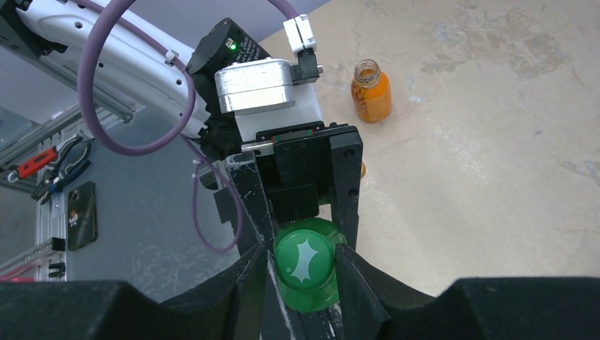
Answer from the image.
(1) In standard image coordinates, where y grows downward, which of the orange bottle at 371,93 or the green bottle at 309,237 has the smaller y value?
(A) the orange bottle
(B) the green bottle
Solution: (A) the orange bottle
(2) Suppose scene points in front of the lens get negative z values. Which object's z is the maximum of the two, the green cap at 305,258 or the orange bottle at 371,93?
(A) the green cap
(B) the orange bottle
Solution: (A) the green cap
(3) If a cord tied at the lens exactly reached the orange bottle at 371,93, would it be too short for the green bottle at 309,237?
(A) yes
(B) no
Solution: (B) no
